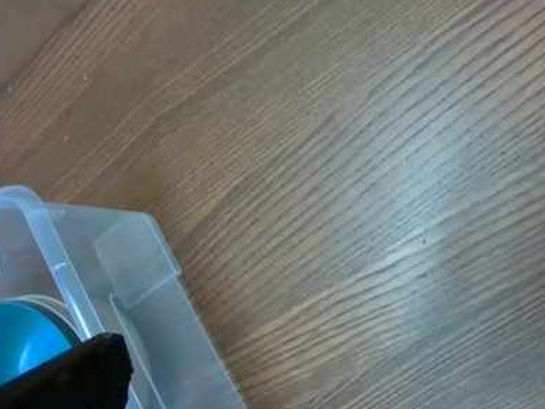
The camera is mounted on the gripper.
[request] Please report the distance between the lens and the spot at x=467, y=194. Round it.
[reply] 33 centimeters
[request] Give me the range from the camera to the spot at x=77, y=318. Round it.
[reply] 31 centimeters
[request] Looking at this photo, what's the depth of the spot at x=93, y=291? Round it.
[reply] 33 centimeters
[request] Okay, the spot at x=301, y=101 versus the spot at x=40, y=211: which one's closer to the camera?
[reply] The spot at x=40, y=211
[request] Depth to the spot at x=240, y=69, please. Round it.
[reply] 42 centimeters
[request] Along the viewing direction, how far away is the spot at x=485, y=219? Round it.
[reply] 33 centimeters
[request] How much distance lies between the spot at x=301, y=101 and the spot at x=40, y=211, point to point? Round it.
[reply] 21 centimeters
